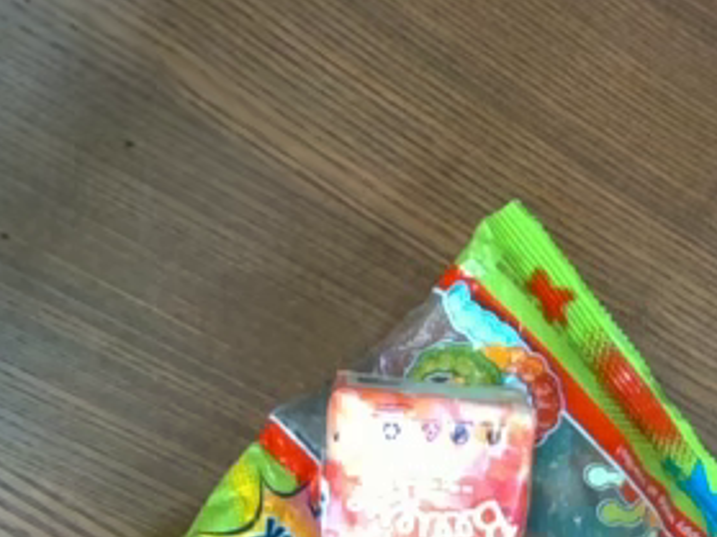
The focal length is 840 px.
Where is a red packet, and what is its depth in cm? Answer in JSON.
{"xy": [427, 468], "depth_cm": 21.0}
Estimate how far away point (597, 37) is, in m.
0.251
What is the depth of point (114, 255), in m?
0.250
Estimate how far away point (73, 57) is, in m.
0.241
